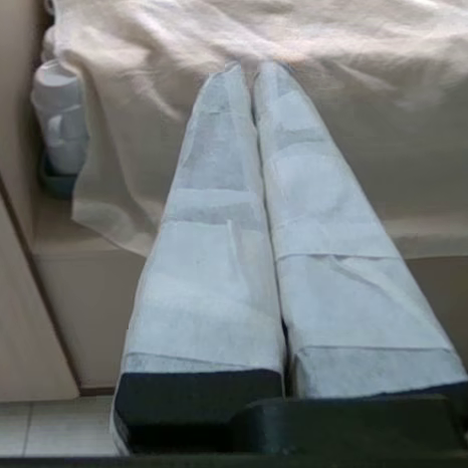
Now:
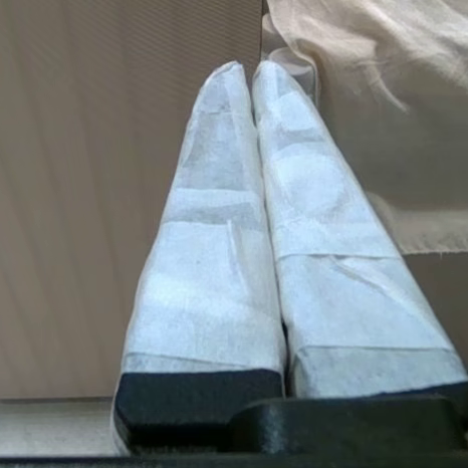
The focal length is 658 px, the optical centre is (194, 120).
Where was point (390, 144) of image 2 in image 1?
[168, 153]
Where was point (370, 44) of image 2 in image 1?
[141, 54]
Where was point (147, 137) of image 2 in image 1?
out of view
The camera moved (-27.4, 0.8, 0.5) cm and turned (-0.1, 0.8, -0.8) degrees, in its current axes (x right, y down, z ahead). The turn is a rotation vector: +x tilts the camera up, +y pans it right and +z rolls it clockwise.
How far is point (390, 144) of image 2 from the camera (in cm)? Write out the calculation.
Same point in image 1: (168, 153)
Lens distortion: small
Without the rotation = (168, 153) rotated by (0.1, -0.8, 0.8) degrees = (158, 151)
Shift in x = 158 − 390 = -232 px
Pixels from centre = 158 − 194 = -36 px
Depth = (focal length × move right − pixels from centre × move ahead) / shift = (658 × (-27.4) − (-36) × 0.5) / (-232) = (-18029.2 − (-18)) / (-232) = -18011.2 / (-232) = 77.6 cm
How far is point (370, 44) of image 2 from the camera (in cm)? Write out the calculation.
Same point in image 1: (141, 54)
Lens distortion: small
Without the rotation = (141, 54) rotated by (0.1, -0.8, 0.8) degrees = (133, 52)
Shift in x = 133 − 370 = -237 px
Pixels from centre = 133 − 194 = -61 px
Depth = (focal length × move right − pixels from centre × move ahead) / shift = (658 × (-27.4) − (-61) × 0.5) / (-237) = (-18029.2 − (-30.5)) / (-237) = -17998.7 / (-237) = 75.9 cm
